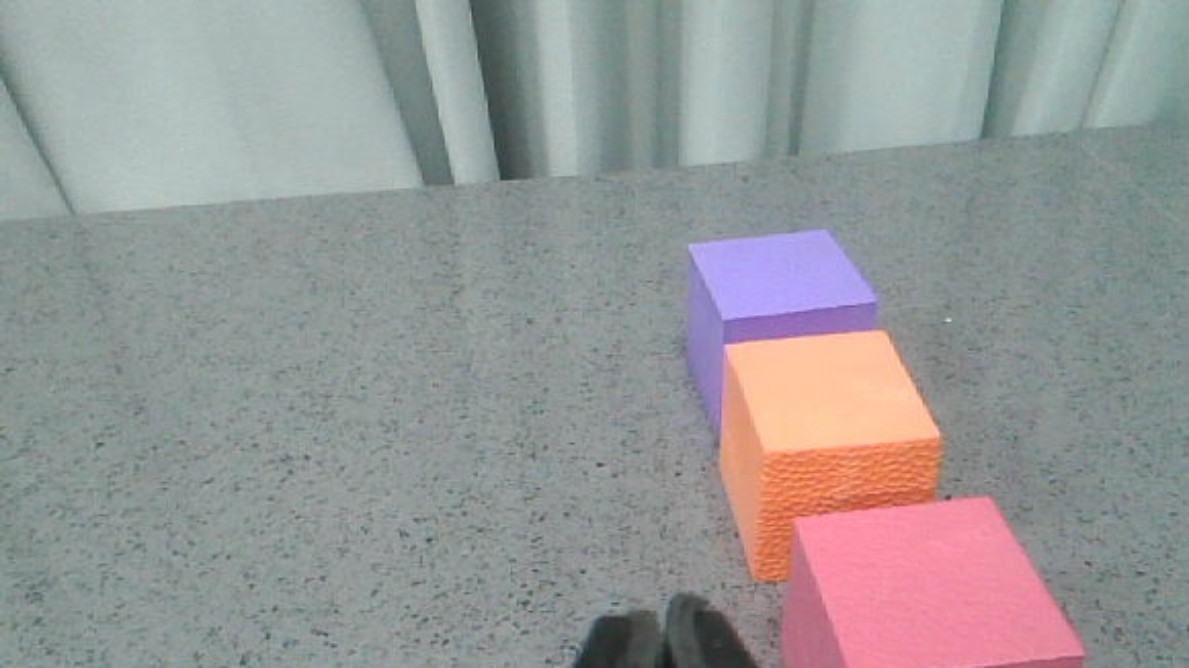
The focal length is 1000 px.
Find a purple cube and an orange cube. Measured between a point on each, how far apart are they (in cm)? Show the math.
Purple cube: at (786, 285), depth ≈ 39.0 cm
Orange cube: at (831, 431), depth ≈ 31.8 cm
Offset in the image plane ≈ 5.8 cm
Depth offset = 39.0 - 31.8 = 7.2 cm
Distance = √(offset in the image plane² + depth offset²) = √(5.8² + 7.2²) = 9.2 cm
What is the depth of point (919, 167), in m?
0.612
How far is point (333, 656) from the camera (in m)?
0.327
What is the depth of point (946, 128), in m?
0.637
